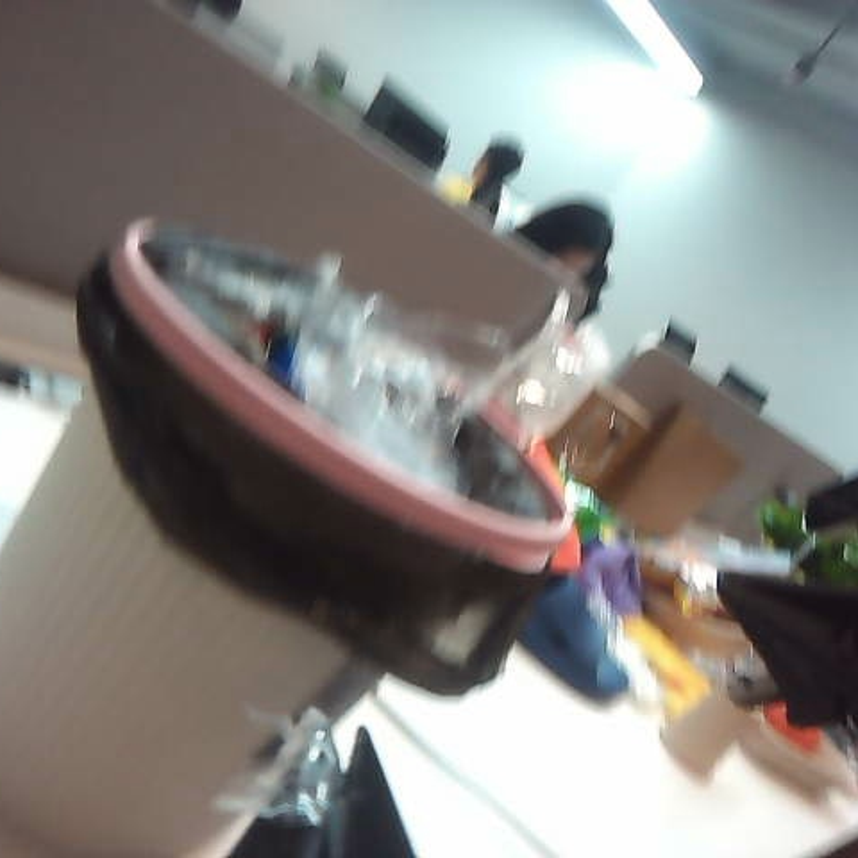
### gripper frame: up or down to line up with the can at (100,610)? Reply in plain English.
Shift down.

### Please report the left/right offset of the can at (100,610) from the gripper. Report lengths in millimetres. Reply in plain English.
About 124 mm left.

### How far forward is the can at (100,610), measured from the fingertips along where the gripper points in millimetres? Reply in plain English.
194 mm from the fingertips.

